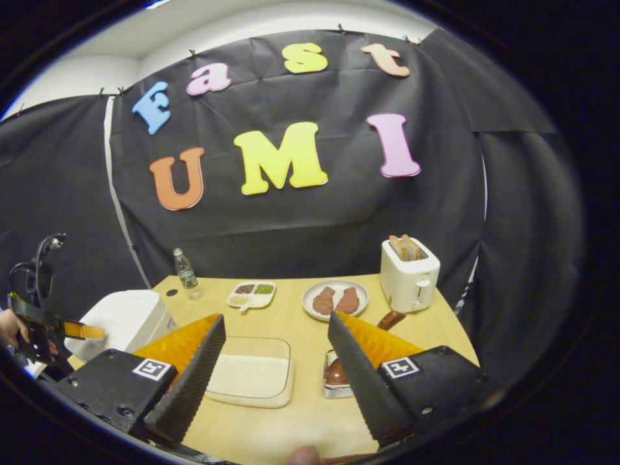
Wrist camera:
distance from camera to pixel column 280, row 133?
around 762 mm
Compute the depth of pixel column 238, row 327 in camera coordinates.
around 520 mm
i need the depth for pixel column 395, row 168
around 746 mm
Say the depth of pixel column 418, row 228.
around 788 mm
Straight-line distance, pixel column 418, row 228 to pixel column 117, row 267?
around 1527 mm
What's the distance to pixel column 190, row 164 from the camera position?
around 763 mm
